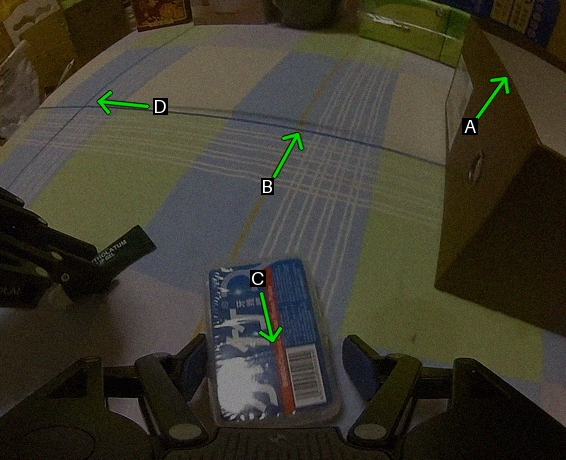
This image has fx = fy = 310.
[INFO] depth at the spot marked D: 0.325 m.
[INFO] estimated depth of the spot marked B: 0.264 m.
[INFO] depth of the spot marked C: 0.119 m.
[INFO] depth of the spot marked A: 0.120 m.
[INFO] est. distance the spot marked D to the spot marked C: 0.369 m.
